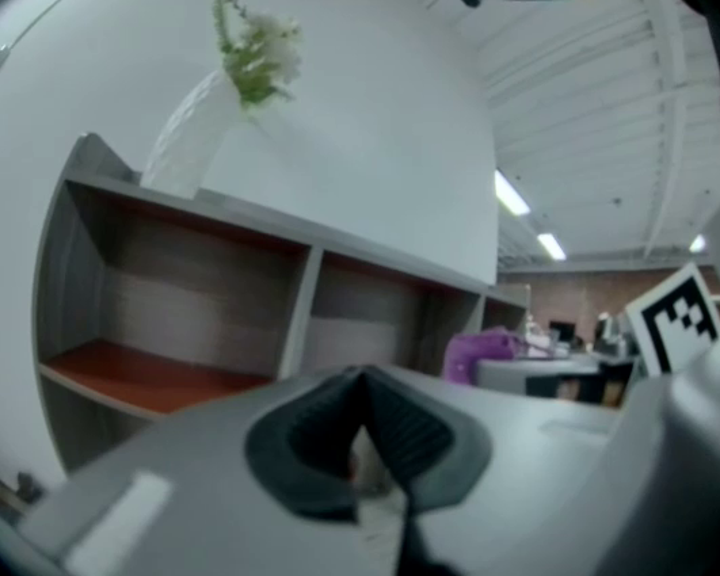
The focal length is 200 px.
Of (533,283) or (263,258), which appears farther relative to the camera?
(533,283)

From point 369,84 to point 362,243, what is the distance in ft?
1.390

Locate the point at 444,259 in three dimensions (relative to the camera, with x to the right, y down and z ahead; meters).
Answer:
(0.213, -0.069, 0.490)

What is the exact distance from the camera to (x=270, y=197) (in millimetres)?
296

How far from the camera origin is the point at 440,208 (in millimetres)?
481

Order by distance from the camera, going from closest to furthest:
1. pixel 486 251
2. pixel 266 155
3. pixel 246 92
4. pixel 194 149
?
pixel 194 149 → pixel 246 92 → pixel 266 155 → pixel 486 251

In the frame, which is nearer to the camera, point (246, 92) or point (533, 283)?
point (246, 92)

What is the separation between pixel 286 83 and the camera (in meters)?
0.205

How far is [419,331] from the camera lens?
18.06 inches

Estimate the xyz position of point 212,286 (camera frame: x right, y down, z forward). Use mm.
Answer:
(-220, 2, 267)

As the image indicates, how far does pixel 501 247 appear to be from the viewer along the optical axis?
4.189m

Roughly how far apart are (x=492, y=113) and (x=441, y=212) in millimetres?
1773

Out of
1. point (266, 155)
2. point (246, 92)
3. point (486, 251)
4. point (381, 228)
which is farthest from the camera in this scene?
point (486, 251)

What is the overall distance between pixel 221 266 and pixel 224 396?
18.2 centimetres

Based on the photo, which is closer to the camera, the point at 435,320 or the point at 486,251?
the point at 435,320

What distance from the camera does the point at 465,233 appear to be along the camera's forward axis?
0.537 metres

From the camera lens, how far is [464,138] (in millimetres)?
548

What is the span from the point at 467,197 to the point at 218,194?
631mm

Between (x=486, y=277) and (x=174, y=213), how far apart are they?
74.3 centimetres

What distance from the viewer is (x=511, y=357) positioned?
149 mm

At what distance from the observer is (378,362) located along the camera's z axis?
0.411 m

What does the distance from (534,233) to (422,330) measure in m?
3.945

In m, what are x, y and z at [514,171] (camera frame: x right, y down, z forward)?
(1.862, -1.347, 1.851)
